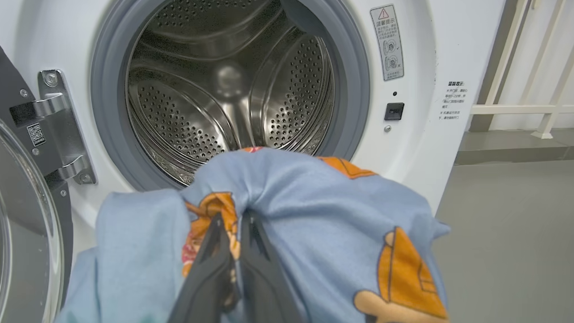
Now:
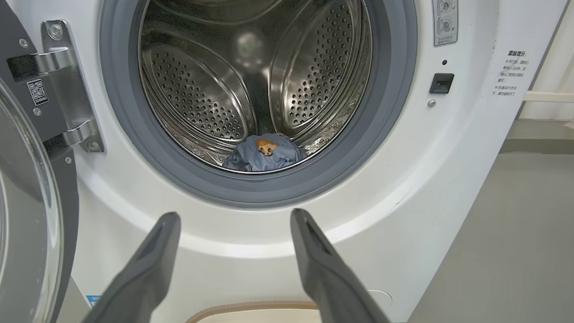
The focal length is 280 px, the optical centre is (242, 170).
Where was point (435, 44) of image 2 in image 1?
[385, 79]
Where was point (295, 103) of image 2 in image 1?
[274, 128]
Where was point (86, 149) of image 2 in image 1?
[79, 182]
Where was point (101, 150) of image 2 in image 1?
[92, 181]
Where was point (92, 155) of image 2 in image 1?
[85, 186]
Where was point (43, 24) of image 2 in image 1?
[39, 73]
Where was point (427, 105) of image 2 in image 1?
[384, 130]
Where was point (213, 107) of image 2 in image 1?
[198, 133]
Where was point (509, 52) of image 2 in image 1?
[449, 83]
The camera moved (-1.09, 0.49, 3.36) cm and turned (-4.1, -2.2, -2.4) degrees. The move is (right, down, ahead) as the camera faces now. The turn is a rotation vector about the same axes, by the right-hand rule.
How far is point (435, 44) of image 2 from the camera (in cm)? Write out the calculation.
Match in image 1: (385, 79)
Lens distortion: too large to triangulate
Estimated depth ≈ 27.2 cm
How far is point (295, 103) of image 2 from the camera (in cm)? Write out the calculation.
Match in image 1: (274, 128)
Lens distortion: small
Without the rotation = (274, 128) rotated by (4.1, 2.2, 2.4) degrees = (288, 109)
Parallax in x = 288 - 295 = -7 px, too small to triangulate
Estimated depth ≈ 63.2 cm
